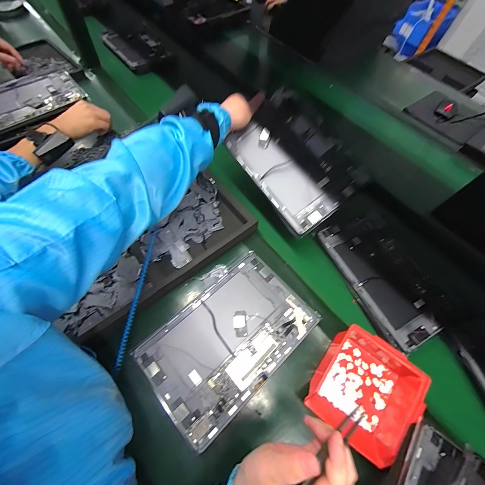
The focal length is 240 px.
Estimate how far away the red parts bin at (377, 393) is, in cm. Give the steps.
Edges: (326, 350), (420, 420)
Physical span ≈ 17.3 cm
Apparent span = √((420 - 326)² + (420 - 350)²) = 117 px
Distance from the camera = focal length · physical span / apparent span = 240 · 17.3 / 117 = 35.5 cm
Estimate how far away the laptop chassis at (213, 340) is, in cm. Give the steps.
Edges: (163, 409), (287, 285)
Physical span ≈ 28.3 cm
Apparent span = √((287 - 163)² + (409 - 285)²) = 175 px
Distance from the camera = focal length · physical span / apparent span = 240 · 28.3 / 175 = 38.8 cm
